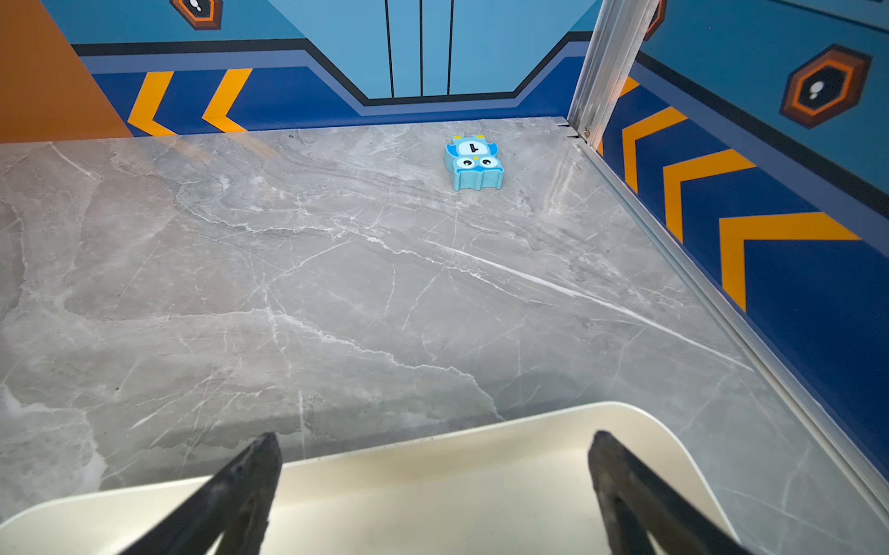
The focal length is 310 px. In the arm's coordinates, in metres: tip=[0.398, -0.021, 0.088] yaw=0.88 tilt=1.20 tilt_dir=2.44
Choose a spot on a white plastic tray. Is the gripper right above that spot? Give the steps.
White plastic tray: at (492, 488)
Going straight down, the gripper lands at: (433, 494)
Gap right in the image ≈ 0.029 m
Gap up in the image ≈ 0.002 m
Image right, in the arm's axes = (cos(yaw), sin(yaw)) = (cos(0.88), sin(0.88)) = (0.637, 0.771)
Image up, in the arm's axes = (-sin(yaw), cos(yaw)) = (-0.771, 0.637)
Move = gap right × image right + gap up × image up = 0.029 × (0.637, 0.771) + 0.002 × (-0.771, 0.637) = (0.017, 0.024) m
New position = tip + move = (0.398, -0.021) + (0.017, 0.024) = (0.415, 0.003) m
Length of the move = √(0.017² + 0.024²) = 0.029 m
Lined up (within 0.02 m)? 0.029 ≥ 0.02, so no
